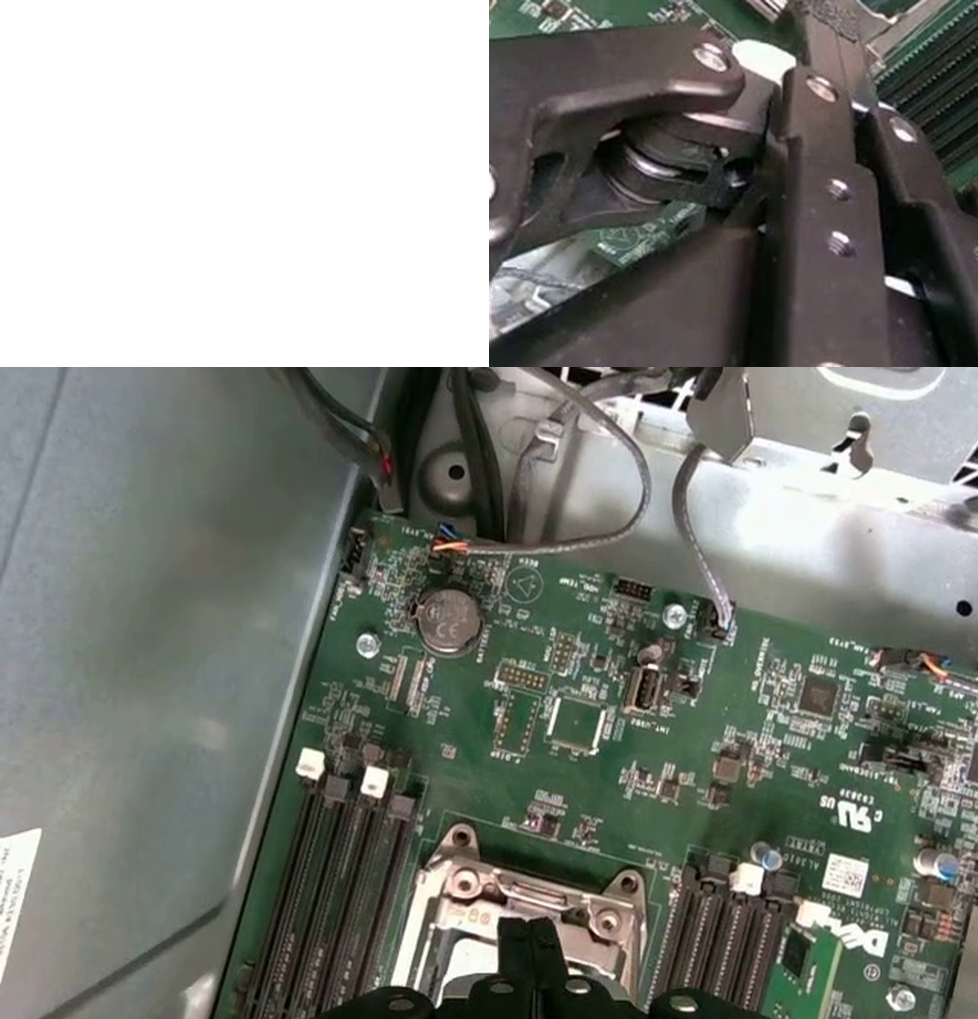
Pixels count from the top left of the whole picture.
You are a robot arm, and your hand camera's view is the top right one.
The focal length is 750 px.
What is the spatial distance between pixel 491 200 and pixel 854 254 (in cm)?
4.0

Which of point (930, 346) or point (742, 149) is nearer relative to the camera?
point (930, 346)

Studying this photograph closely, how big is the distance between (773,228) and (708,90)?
1.13 inches

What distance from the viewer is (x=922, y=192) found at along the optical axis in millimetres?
113

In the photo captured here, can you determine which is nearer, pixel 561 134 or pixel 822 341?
pixel 822 341

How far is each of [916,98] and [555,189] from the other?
12.6cm

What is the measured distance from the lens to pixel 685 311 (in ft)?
0.255

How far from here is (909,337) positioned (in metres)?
0.090

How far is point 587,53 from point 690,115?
0.018 metres

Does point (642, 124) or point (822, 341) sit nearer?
point (822, 341)

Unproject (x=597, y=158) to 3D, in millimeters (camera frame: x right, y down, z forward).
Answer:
(-20, -4, 114)

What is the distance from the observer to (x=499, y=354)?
0.215 feet

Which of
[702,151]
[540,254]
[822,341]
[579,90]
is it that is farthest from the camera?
[540,254]

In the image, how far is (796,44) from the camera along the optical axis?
0.146 m

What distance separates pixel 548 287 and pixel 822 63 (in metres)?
0.181

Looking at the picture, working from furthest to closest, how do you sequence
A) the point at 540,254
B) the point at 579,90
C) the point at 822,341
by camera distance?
the point at 540,254, the point at 579,90, the point at 822,341

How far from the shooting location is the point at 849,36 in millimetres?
153

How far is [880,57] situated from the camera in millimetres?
196

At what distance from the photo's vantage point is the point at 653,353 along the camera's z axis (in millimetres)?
72

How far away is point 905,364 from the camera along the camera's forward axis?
8.5 centimetres

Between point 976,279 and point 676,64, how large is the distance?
5.1cm

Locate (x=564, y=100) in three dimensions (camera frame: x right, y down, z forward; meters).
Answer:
(-0.021, -0.010, 0.091)

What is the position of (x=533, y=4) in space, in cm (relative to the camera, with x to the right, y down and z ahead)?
(-5.2, -4.6, 19.0)
